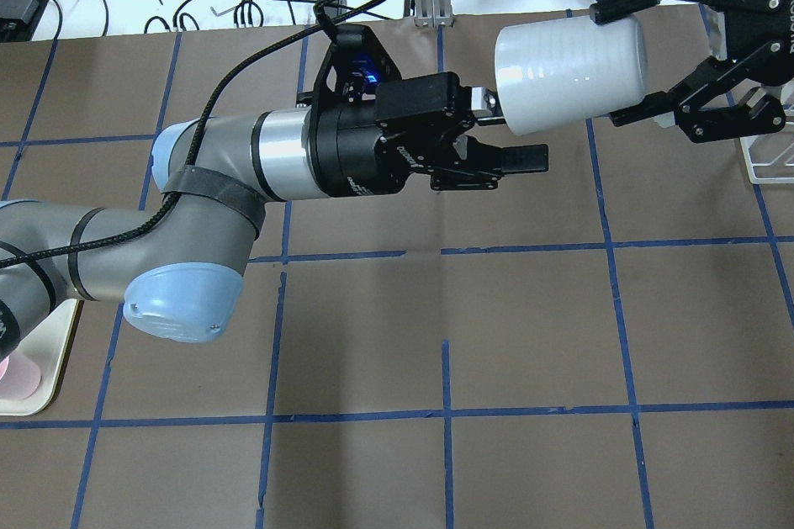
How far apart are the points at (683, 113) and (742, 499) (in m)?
0.56
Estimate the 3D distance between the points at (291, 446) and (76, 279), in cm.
41.4
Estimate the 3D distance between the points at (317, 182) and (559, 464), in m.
0.50
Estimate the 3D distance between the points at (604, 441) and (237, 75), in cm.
84.3
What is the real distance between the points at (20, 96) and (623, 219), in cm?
107.2
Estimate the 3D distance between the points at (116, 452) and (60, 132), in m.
0.58
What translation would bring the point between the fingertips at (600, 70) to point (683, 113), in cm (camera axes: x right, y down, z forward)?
5.3, 2.8, 0.0
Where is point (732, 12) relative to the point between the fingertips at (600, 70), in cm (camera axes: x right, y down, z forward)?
6.7, -2.4, -3.2
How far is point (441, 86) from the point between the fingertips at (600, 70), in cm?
10.2
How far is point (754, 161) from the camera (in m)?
0.91
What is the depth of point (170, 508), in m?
0.75
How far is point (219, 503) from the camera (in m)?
0.75
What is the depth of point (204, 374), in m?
0.83
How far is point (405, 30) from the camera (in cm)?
106.9
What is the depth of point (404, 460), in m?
0.76
